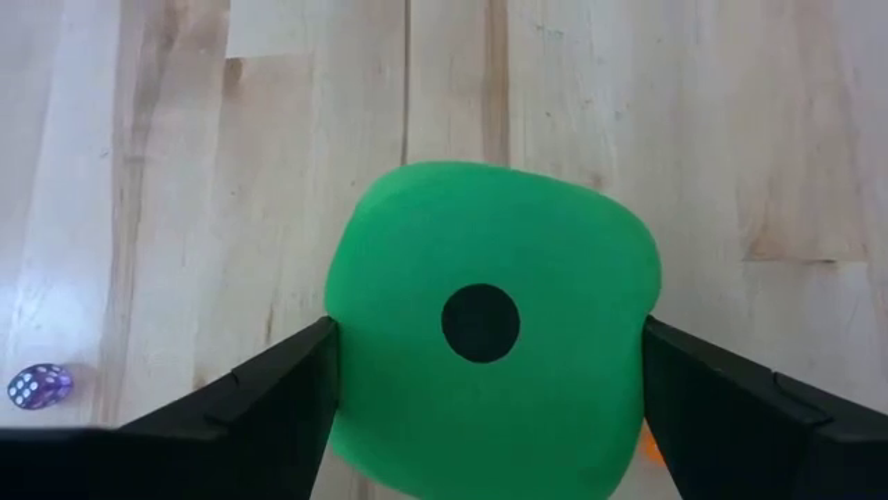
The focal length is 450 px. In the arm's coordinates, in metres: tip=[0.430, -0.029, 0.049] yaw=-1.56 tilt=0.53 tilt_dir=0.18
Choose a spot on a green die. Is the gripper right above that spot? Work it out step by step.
Green die: at (494, 327)
Going straight down, the gripper lands at: (489, 332)
Offset right in the image ≈ 0.001 m
Offset up in the image ≈ 0.001 m
Image right, in the arm's axes = (cos(yaw), sin(yaw)) = (cos(-1.56), sin(-1.56)) = (0.011, -1.000)
Image up, in the arm's axes = (-sin(yaw), cos(yaw)) = (1.000, 0.011)
Move = offset right × image right + offset up × image up = 0.001 × (0.011, -1.000) + 0.001 × (1.000, 0.011) = (0.001, -0.001) m
New position = tip + move = (0.430, -0.029) + (0.001, -0.001) = (0.431, -0.030) m
Distance to move = √(0.001² + (-0.001)²) = 0.001 m
Lined up (within 0.02 m)? 0.001 < 0.02, so yes
